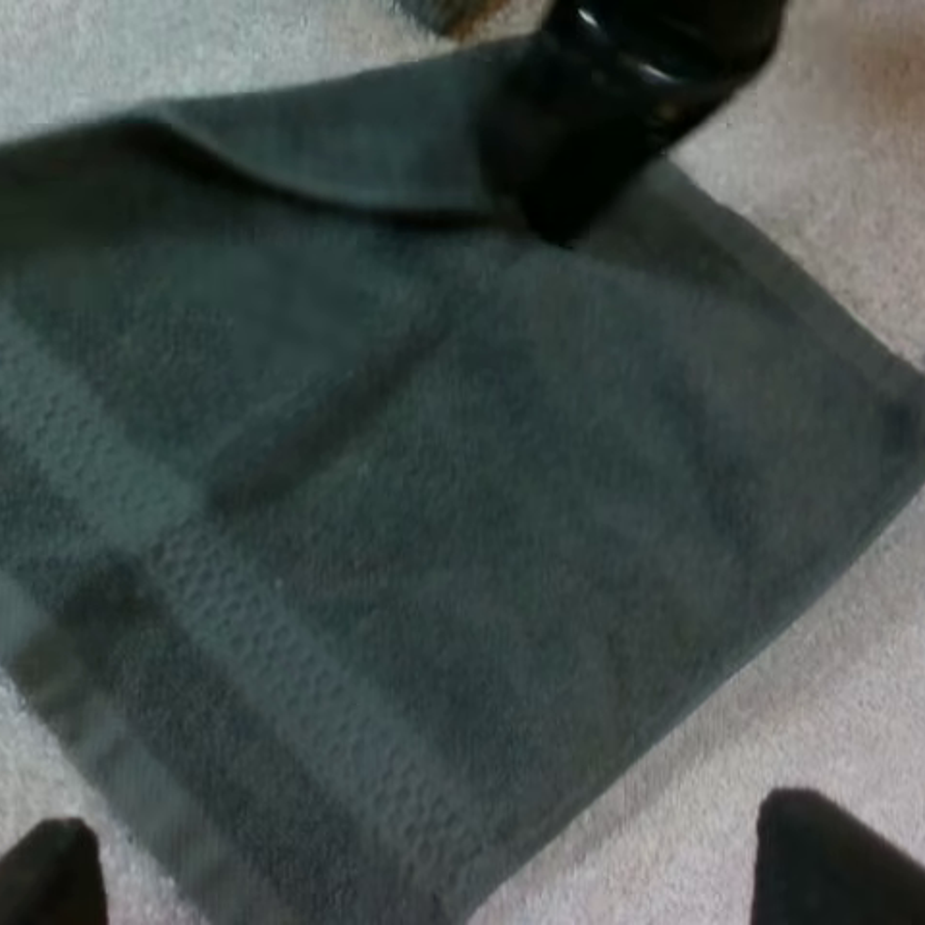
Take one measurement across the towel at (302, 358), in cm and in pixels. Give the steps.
Real span ~ 27.4 cm
Opposite edges: (88, 124), (654, 742)
Apparent span = sqrt((654 - 88)**2 + (742 - 124)**2) = 838 px
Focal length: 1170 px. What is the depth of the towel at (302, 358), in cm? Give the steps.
Depth = focal length * real span / apparent span = 1170 * 27.4 / 838 = 38.3 cm
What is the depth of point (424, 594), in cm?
34.9
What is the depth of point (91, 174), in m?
0.397
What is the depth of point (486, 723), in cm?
33.0
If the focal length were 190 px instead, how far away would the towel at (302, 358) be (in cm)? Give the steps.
Depth = focal length * real span / apparent span = 190 * 27.4 / 838 = 6.2 cm
